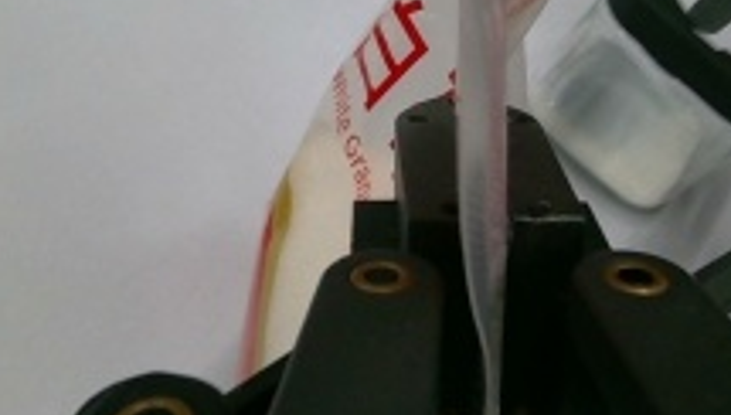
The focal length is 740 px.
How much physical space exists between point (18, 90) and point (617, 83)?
7.95 inches

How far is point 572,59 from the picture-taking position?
0.26 metres

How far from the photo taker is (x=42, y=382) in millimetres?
210

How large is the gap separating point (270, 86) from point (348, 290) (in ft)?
0.68

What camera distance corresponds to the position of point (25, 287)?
0.718 feet

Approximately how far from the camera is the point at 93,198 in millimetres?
235

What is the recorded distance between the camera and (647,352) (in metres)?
0.06

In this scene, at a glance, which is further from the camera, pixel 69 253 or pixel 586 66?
pixel 586 66

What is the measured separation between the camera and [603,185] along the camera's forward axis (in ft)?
0.96

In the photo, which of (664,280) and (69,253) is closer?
(664,280)

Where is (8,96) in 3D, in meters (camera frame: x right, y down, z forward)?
(-0.116, -0.036, 0.240)

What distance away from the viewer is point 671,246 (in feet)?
0.95

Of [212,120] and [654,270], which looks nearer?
[654,270]

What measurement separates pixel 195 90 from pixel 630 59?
150 mm

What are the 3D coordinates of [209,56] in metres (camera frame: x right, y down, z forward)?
(-0.057, -0.055, 0.268)

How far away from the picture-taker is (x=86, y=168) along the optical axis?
0.781 ft

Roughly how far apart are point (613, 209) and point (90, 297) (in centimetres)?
19.3

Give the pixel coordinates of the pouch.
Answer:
(481, 49)
